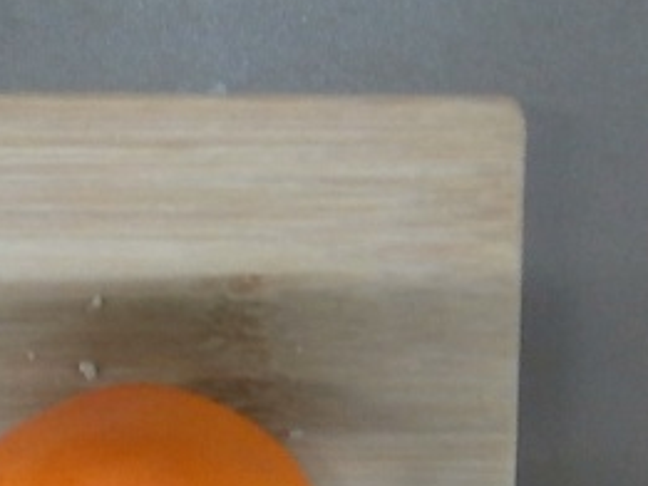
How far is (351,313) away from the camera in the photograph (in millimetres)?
190

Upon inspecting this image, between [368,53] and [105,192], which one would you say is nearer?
[105,192]

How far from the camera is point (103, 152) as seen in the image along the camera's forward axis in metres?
0.18

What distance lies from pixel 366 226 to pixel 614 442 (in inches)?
3.05

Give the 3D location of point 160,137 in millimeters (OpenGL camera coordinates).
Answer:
(-31, 20, -182)

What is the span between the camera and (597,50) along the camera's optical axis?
209 mm

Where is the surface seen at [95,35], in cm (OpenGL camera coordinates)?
(-4.7, 4.2, -19.4)

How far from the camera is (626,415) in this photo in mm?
216

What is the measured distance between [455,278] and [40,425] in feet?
0.28

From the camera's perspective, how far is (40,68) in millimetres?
193

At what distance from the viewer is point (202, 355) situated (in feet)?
0.61

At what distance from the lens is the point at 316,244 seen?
188mm

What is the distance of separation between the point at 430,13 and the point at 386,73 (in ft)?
0.05

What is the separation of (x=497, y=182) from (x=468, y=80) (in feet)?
0.09

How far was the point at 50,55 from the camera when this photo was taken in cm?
19.3

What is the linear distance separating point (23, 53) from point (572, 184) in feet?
0.39

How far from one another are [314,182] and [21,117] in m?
0.06

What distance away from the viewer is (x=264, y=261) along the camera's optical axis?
0.19m

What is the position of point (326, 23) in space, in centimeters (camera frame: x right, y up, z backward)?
(0.0, 4.5, -20.1)
